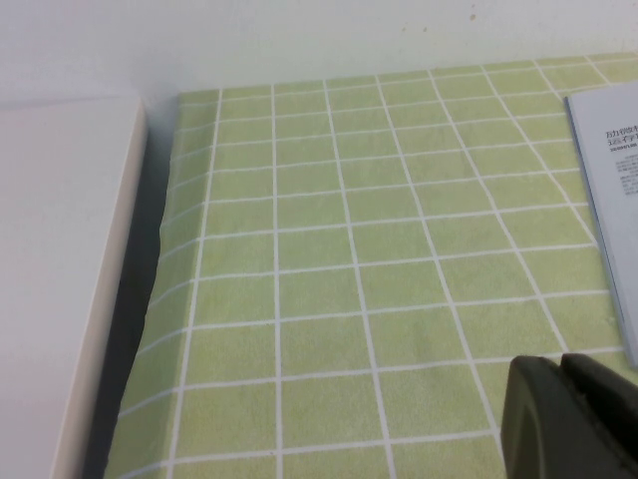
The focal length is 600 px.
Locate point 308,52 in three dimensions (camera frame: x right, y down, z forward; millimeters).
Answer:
(-6, -187, 578)

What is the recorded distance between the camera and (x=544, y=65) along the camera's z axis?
23.02 inches

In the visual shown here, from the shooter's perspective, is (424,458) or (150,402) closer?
(424,458)

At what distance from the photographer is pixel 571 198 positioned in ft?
1.39

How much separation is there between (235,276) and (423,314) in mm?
122

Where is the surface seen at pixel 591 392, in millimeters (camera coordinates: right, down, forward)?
(43, 23, 94)

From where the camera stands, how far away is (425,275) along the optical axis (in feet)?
1.23

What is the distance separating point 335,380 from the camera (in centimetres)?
31.8

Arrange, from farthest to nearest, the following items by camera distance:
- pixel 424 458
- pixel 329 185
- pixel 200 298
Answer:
pixel 329 185 > pixel 200 298 > pixel 424 458

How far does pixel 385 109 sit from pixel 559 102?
0.15 m

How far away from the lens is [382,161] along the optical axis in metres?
0.48

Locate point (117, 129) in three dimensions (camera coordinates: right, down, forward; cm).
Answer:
(-18.1, -10.8, 55.4)

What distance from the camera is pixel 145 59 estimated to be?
0.57 meters

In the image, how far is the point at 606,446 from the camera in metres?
0.08

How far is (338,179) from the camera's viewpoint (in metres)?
0.47

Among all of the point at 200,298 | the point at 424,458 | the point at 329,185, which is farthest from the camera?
the point at 329,185

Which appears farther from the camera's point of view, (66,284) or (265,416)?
(66,284)

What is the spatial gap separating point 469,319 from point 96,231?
27.1cm

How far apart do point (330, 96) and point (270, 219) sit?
7.50 inches

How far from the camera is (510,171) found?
0.46 metres

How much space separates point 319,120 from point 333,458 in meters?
0.33

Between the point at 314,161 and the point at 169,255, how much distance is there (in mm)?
143

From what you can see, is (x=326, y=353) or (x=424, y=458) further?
(x=326, y=353)
